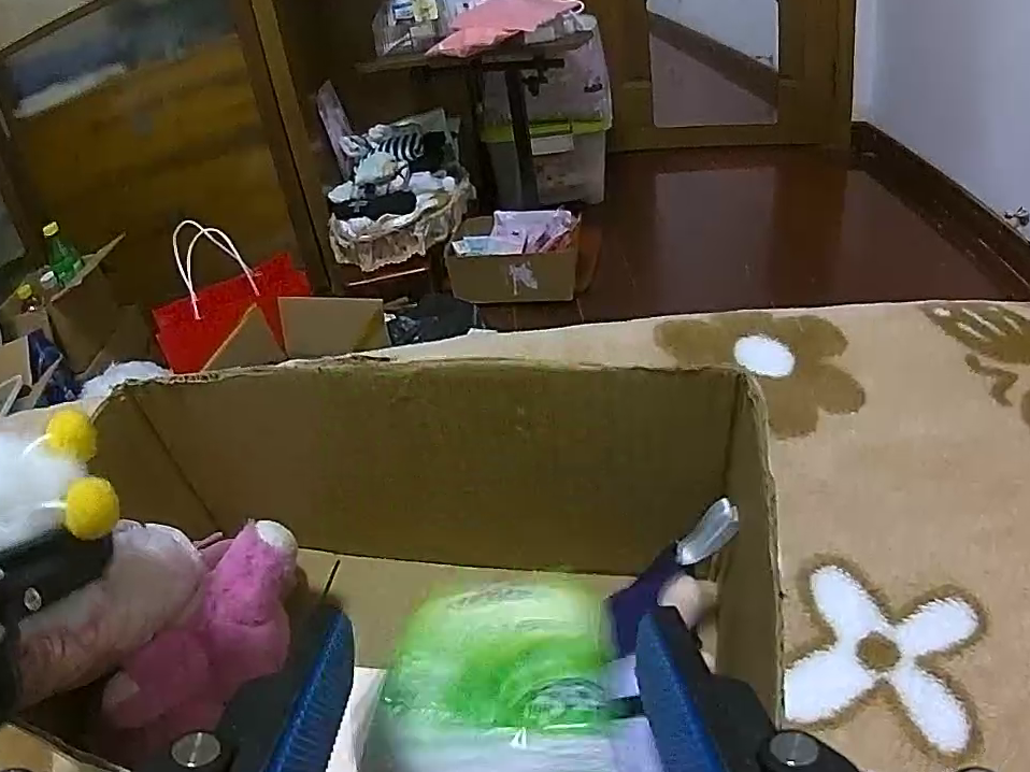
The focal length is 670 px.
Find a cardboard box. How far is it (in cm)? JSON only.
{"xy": [525, 279], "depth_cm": 117.3}
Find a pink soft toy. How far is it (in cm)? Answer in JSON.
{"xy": [177, 681], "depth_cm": 20.0}
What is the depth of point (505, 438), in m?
0.223
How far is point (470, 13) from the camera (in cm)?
92.6
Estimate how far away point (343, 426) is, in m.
0.234
